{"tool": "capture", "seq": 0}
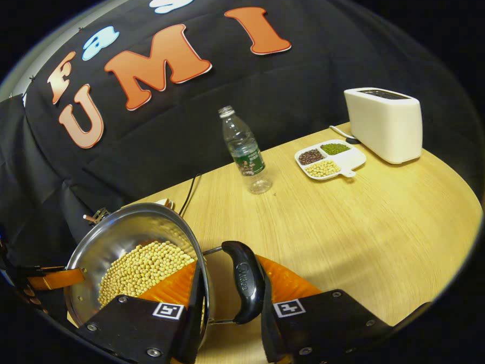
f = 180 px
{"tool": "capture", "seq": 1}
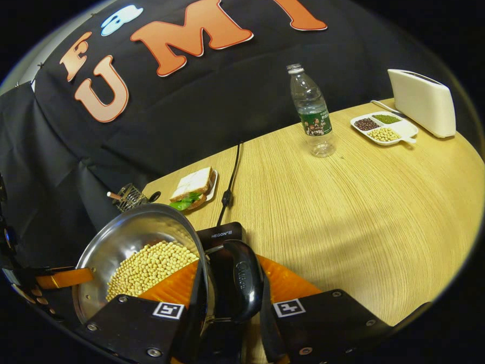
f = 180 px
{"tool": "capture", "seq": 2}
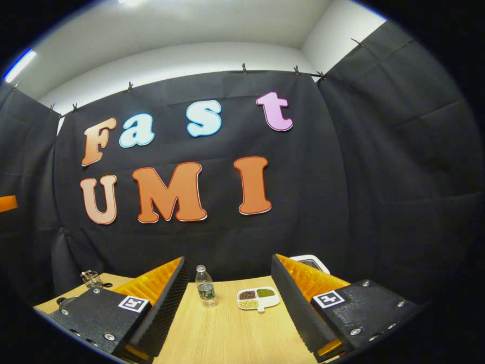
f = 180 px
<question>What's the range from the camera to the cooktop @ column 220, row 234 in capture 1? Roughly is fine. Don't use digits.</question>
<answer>Twenty-five centimetres</answer>
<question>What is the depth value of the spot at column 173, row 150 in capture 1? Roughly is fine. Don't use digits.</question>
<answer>Sixty-seven centimetres</answer>
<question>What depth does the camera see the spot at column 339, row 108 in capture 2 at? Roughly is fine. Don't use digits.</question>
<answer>Eighty-three centimetres</answer>
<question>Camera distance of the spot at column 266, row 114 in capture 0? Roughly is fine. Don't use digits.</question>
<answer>Fifty-nine centimetres</answer>
